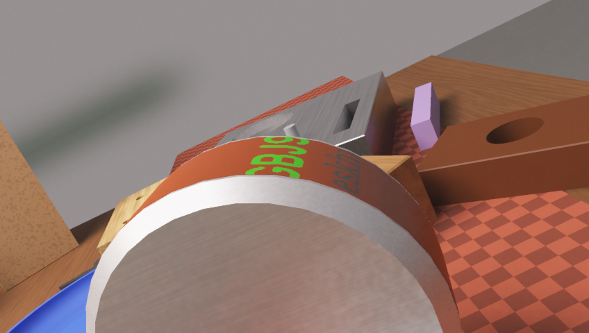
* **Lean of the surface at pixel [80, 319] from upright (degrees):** 88
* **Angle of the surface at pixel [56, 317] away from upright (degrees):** 57
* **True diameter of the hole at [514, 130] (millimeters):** 24
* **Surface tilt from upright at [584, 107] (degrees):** 90
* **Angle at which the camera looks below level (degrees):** 16
